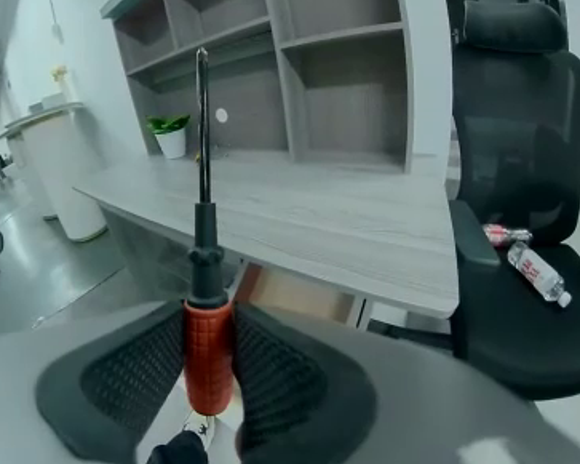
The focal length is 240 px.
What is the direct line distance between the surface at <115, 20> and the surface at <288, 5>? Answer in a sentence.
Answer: A string stretched from the surface at <115, 20> to the surface at <288, 5> would measure 63.1 cm.
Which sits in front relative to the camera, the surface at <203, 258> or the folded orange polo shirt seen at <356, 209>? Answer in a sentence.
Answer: This photo doesn't show any folded orange polo shirt.
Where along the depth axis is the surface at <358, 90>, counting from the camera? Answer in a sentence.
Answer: The range from the camera to the surface at <358, 90> is 53.1 cm.
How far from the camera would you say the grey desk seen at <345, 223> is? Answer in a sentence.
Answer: Relative to the camera, the grey desk seen at <345, 223> sits at a depth of 36.5 cm.
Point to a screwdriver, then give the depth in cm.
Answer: <208, 357>, 10.8 cm
